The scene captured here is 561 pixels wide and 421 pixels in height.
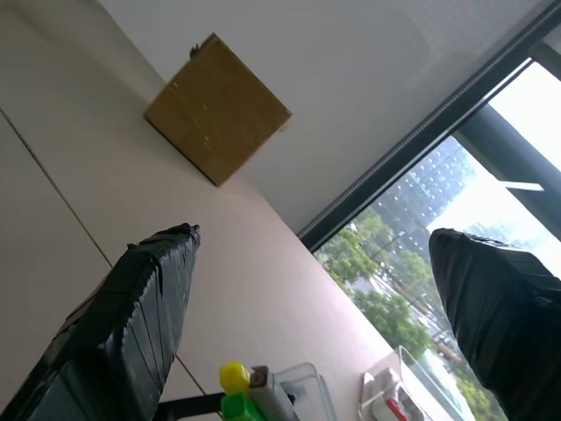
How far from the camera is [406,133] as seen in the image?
877mm

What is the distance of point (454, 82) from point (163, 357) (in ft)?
3.160

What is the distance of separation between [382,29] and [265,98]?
518mm

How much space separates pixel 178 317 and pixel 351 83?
0.846 metres

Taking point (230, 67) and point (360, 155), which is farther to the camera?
point (360, 155)

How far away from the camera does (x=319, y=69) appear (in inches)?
32.44

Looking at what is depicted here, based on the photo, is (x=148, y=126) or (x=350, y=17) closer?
(x=148, y=126)

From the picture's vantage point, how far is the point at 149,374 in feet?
0.221

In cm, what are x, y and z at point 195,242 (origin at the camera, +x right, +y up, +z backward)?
(-2.3, -0.9, -9.9)

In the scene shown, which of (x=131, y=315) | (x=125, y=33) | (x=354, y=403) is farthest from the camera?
(x=125, y=33)

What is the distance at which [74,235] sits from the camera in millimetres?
226

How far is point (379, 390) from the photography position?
0.348 m

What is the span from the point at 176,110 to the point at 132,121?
0.067m

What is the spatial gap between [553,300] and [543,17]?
999 millimetres

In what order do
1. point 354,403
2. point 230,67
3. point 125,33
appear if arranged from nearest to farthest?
point 354,403
point 230,67
point 125,33

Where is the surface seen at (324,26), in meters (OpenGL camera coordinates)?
(0.115, 0.429, -0.799)

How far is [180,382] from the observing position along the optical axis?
19.4cm

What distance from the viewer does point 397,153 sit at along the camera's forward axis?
0.888m

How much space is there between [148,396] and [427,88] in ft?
3.073

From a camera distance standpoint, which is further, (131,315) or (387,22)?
(387,22)

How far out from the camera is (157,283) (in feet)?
0.229

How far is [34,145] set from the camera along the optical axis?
264mm

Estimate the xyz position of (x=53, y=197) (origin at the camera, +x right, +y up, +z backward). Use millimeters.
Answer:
(-154, 9, -238)
